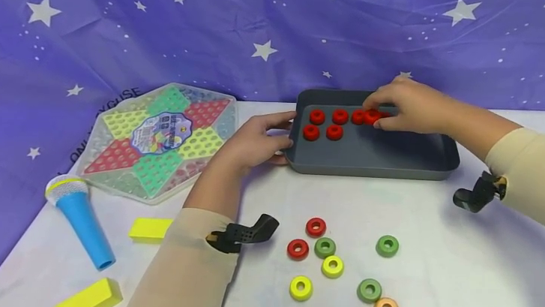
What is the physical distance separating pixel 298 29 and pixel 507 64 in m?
0.335

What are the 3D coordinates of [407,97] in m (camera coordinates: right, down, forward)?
(0.184, -0.084, 0.444)

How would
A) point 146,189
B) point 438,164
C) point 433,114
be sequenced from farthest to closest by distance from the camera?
1. point 146,189
2. point 438,164
3. point 433,114

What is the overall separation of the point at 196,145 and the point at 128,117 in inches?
6.50

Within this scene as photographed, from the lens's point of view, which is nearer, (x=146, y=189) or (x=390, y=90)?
(x=390, y=90)

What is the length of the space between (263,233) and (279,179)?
140 mm

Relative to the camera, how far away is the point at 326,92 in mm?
635

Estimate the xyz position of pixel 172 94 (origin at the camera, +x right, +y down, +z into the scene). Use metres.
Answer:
(-0.199, -0.134, 0.716)

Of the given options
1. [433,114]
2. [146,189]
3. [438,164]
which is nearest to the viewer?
[433,114]

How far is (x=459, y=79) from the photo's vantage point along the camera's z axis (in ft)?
1.733

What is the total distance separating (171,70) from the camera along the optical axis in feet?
2.282

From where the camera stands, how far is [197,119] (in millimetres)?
654

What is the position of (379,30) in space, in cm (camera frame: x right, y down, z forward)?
(15.2, -19.5, 45.6)

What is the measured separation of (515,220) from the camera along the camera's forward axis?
1.497 ft

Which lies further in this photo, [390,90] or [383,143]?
[383,143]

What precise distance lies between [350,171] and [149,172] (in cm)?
32.4

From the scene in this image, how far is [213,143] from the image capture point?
2.007 ft

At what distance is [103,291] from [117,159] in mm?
237

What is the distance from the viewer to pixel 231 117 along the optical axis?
0.654 metres

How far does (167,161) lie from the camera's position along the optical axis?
0.606 m

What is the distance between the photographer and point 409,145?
1.820 ft

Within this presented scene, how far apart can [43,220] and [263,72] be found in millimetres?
414

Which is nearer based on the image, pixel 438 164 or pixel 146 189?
pixel 438 164
